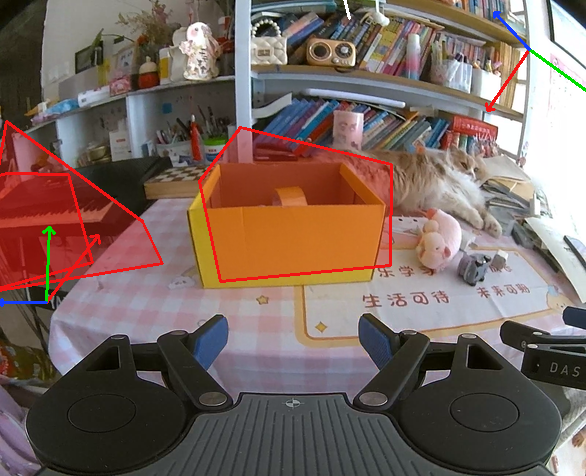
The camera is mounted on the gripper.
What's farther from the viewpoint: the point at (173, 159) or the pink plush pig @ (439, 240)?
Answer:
the point at (173, 159)
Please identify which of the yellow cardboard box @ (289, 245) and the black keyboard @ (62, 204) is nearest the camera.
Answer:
the yellow cardboard box
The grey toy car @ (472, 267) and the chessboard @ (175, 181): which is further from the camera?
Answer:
the chessboard
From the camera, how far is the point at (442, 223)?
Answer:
approx. 38.8 cm
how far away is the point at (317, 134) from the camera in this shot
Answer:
approx. 76.6 cm
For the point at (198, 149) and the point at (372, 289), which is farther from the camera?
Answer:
the point at (198, 149)
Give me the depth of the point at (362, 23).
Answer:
approx. 57.3 cm
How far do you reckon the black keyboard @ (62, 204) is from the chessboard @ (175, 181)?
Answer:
approx. 40.1 cm
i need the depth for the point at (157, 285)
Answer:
approx. 35.6 cm
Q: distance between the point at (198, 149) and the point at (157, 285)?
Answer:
approx. 50.8 cm
